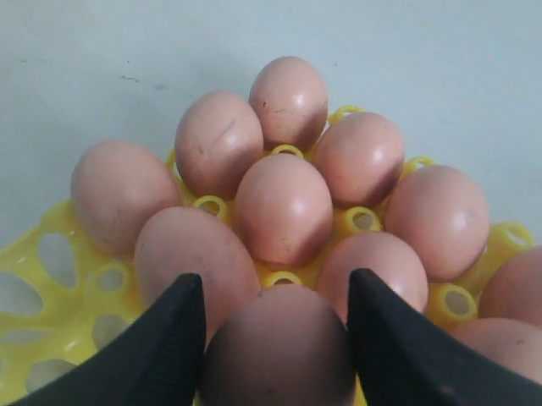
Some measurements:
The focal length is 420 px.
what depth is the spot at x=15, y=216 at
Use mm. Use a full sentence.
The image puts the spot at x=15, y=216 at a depth of 232 millimetres.

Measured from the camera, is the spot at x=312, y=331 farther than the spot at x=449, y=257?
no

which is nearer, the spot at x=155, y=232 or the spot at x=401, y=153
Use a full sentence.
Comparing the spot at x=155, y=232 with the spot at x=401, y=153, the nearer to the camera is the spot at x=155, y=232.

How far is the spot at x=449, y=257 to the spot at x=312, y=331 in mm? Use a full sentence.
The segment joining the spot at x=449, y=257 and the spot at x=312, y=331 has a length of 93 millimetres.

